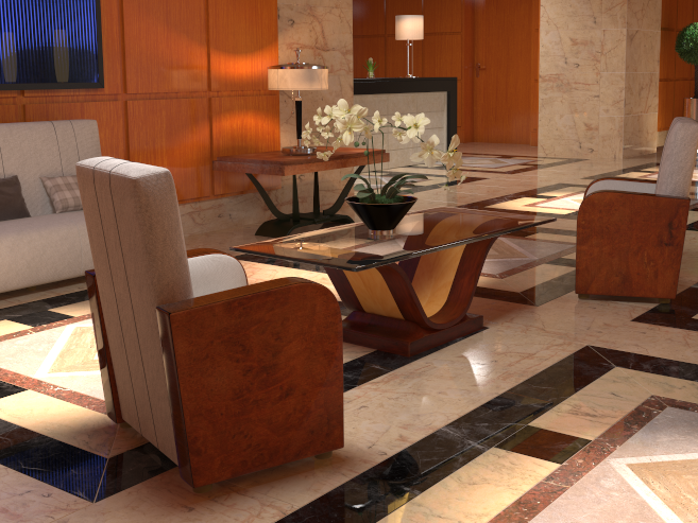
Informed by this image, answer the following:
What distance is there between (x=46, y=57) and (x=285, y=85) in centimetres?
170

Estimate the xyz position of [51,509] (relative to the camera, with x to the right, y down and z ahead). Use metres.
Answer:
(-0.84, 0.70, 2.75)

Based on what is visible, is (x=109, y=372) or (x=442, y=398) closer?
(x=109, y=372)

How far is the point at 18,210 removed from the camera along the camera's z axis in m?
5.48

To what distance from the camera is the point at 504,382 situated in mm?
3760

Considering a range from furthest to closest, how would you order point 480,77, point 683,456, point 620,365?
point 480,77 > point 620,365 > point 683,456

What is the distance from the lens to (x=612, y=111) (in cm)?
1288

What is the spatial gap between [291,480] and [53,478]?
729 mm

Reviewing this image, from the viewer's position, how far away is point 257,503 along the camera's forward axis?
2759mm

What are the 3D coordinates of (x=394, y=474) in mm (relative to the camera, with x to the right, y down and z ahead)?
(141, 654, 2933)

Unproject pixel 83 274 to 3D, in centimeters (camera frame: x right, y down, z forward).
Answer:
(-155, 7, 555)

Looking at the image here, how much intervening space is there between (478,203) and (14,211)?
4.57m

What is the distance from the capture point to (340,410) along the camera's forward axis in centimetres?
300

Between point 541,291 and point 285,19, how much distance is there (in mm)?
3676

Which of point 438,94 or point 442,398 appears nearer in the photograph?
point 442,398

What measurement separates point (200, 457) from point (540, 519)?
0.97m

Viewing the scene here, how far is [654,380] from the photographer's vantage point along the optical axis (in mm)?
3755

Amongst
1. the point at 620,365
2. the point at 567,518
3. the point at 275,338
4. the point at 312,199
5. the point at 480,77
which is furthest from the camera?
the point at 480,77

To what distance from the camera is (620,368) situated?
12.8 feet

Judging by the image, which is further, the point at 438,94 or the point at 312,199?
the point at 438,94

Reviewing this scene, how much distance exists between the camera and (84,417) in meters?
3.46

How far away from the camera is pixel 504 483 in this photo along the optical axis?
2.86 m

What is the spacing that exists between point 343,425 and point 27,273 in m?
2.86
